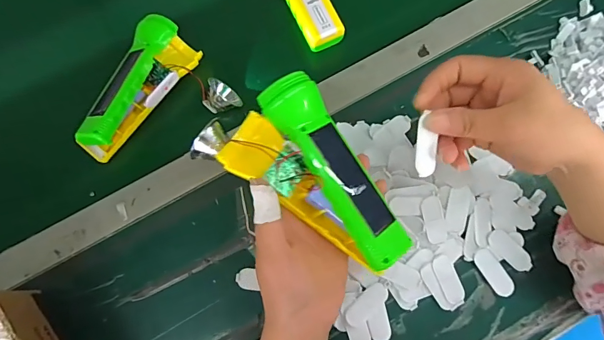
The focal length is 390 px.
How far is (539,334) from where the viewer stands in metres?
0.373

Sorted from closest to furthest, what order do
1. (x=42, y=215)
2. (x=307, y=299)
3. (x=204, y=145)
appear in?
(x=307, y=299), (x=204, y=145), (x=42, y=215)

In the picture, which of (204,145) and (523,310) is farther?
(523,310)

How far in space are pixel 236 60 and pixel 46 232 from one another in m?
0.271

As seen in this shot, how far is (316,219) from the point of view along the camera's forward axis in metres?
0.313

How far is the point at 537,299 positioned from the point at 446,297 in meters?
0.089

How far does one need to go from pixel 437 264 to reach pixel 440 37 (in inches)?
10.08

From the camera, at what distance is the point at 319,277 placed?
301mm

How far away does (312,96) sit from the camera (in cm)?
31.2

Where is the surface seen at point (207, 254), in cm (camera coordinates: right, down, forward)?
(-9.6, 8.5, 39.9)

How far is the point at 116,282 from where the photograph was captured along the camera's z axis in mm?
388

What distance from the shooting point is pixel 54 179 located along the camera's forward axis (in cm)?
82.2

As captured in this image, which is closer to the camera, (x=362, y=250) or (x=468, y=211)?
(x=362, y=250)

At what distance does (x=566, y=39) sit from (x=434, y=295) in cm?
32.3

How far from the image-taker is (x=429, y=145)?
306 mm

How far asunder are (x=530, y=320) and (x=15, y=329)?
0.446 meters

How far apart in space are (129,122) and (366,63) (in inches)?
10.64

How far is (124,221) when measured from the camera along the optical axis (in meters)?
0.408

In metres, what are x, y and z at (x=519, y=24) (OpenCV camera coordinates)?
(0.251, -0.168, 0.454)

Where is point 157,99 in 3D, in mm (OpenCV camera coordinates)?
(-158, -77, 429)

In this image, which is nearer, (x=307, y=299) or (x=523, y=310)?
(x=307, y=299)

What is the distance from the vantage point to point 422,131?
0.303 meters

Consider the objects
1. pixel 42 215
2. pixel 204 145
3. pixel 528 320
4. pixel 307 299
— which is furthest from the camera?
pixel 42 215
